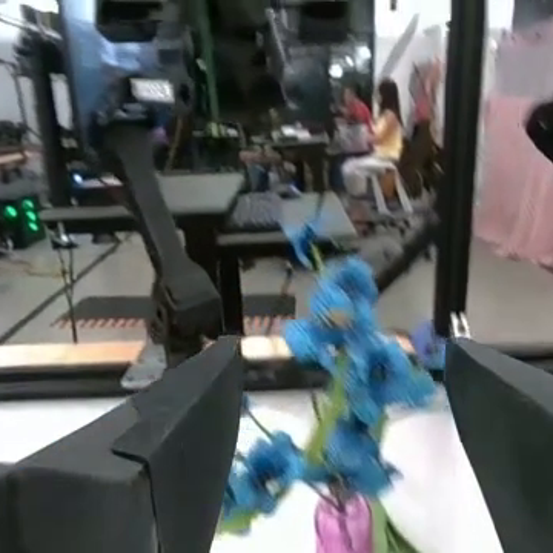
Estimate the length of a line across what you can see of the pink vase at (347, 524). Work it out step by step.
Actual size ≈ 4.2 cm
Edge pixels: (315, 526), (370, 523)
Size in the image = √((370 − 315)² + (526 − 523)²) = 55 px
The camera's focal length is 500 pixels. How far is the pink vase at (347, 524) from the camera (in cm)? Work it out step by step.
Distance from the camera = focal length × actual size / size in the image = 500 × 4.2 / 55 = 38.2 cm
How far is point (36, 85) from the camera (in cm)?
118.5
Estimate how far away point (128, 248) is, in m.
4.725
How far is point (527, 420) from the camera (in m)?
0.075
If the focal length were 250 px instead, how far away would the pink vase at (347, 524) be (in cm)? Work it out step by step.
Distance from the camera = focal length × actual size / size in the image = 250 × 4.2 / 55 = 19.1 cm
